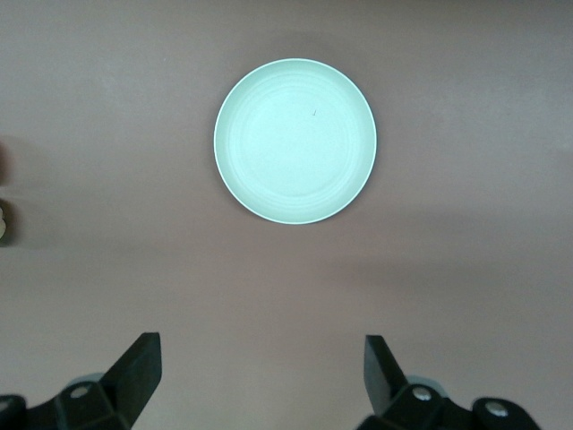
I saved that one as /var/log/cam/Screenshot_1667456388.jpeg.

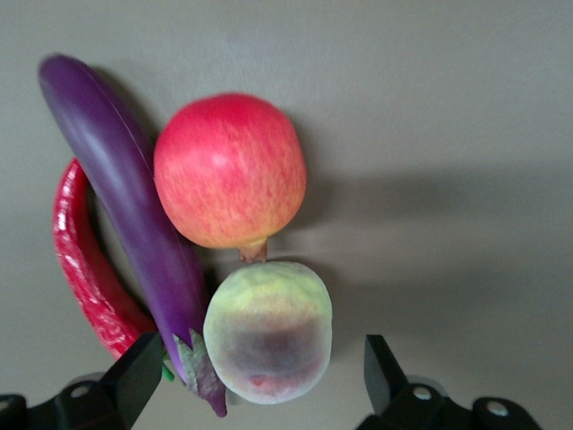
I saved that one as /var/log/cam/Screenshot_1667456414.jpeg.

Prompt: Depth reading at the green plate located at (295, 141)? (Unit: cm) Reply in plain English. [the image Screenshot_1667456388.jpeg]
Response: I'd estimate 49.9 centimeters.

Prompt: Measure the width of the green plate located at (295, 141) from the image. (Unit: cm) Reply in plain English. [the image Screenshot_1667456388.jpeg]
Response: 22.7 centimeters wide.

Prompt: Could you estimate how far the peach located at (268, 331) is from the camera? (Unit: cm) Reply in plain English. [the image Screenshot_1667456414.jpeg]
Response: 16.9 centimeters from the camera.

